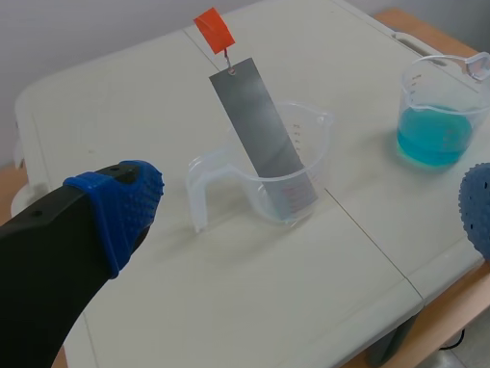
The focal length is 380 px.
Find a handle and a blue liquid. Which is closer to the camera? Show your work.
Handle: pixel (208, 168), depth: about 33.0 cm
Blue liquid: pixel (434, 137), depth: about 37.5 cm
Comparison: 33.0 < 37.5
Answer: handle
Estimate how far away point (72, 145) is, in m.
0.47
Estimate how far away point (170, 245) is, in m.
0.37
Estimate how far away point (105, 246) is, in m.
0.09
